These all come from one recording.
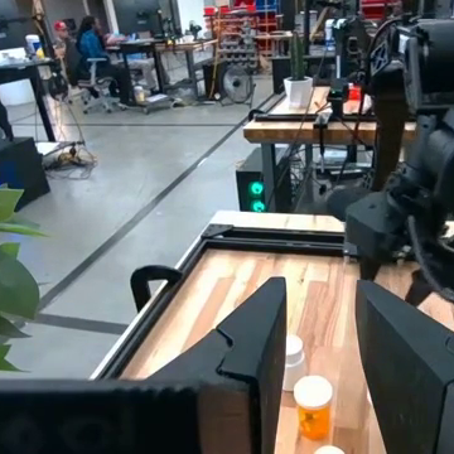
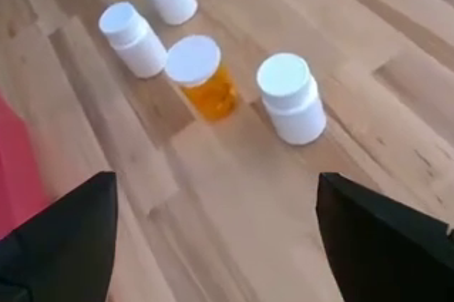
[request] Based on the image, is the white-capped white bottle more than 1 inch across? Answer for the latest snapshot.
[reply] Yes
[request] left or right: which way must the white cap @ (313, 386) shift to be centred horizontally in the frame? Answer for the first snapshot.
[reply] Left
